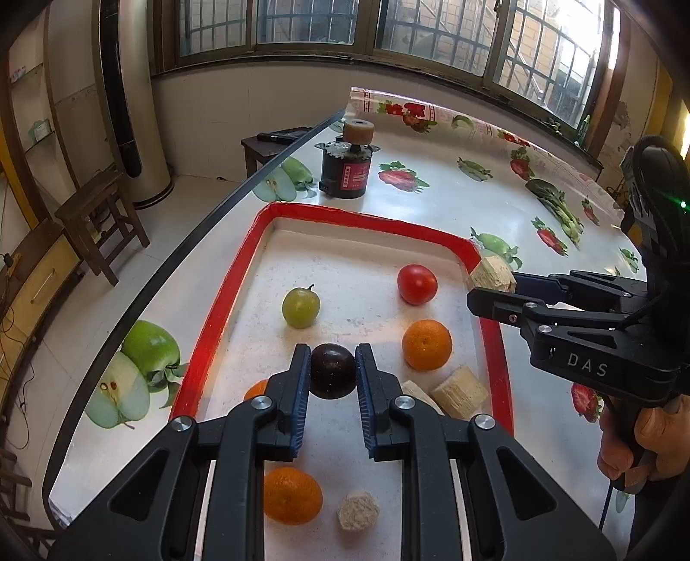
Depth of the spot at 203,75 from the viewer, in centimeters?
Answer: 107.3 cm from the camera.
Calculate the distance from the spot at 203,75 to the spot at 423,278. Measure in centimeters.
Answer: approx 171.5 cm
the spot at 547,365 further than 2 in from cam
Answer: yep
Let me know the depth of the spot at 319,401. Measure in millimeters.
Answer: About 160 mm.
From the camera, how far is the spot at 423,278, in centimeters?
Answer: Somewhere near 19.7 cm.
